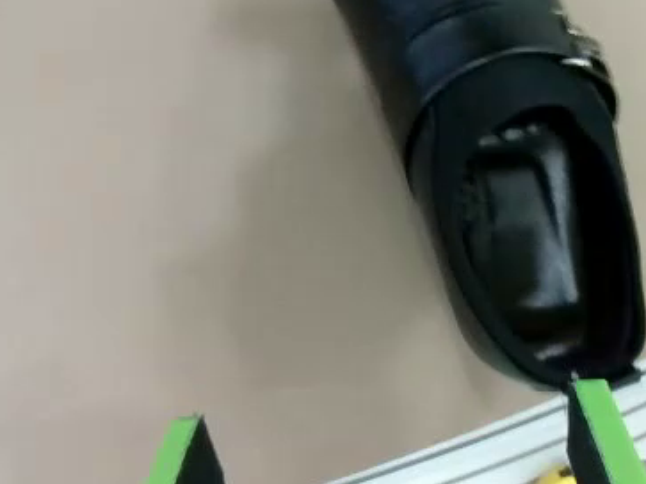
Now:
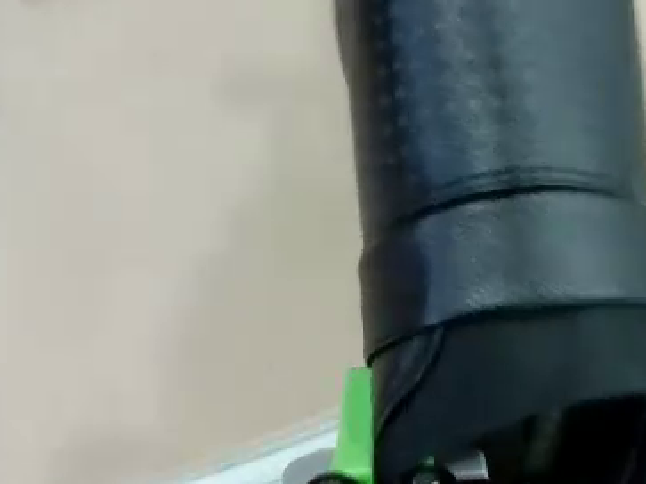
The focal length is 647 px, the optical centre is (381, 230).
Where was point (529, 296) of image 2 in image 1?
moved
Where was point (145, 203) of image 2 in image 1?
[4, 271]
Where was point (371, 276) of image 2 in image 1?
on the gripper
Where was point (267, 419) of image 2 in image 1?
out of view
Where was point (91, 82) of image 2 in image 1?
out of view
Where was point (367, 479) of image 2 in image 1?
on the gripper
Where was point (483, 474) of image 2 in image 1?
on the gripper
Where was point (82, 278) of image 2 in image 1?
out of view
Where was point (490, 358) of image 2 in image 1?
on the gripper
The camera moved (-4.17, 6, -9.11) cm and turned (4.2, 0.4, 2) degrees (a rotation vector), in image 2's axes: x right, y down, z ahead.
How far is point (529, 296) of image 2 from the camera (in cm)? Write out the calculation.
Match in image 1: it moved, so can't triangulate
Depth by eye ~ 10.1 cm
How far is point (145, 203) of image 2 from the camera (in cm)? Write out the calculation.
Match in image 1: (4, 271)
Lens distortion: too large to triangulate
Depth by eye ~ 35.4 cm
